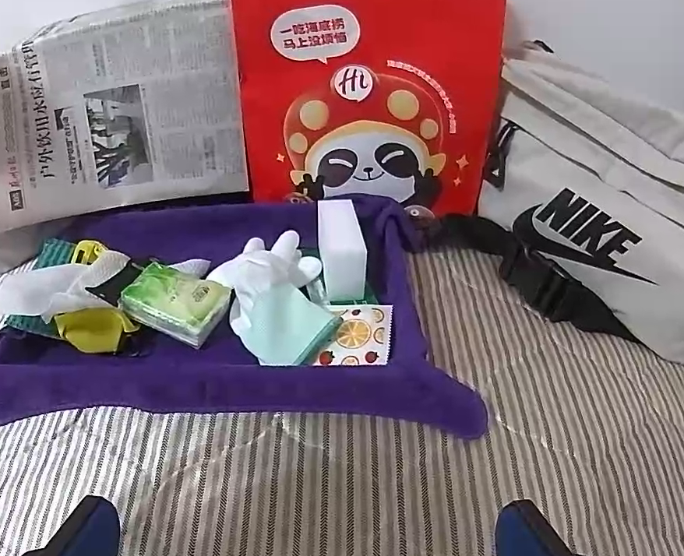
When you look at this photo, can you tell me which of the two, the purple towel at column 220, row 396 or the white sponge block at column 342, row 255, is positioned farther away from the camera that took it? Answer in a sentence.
My answer is the white sponge block.
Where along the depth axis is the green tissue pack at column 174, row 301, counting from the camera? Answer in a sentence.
It's 35.1 centimetres away.
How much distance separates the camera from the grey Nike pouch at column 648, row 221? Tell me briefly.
33.9 centimetres, roughly.
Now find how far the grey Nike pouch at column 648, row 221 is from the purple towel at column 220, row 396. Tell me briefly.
About 36.4 centimetres apart.
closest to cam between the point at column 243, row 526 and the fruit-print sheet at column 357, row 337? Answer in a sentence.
That would be the point at column 243, row 526.
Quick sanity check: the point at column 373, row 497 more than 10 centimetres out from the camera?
yes
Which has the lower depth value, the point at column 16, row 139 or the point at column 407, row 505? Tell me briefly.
The point at column 407, row 505.
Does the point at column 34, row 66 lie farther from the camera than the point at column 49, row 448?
yes
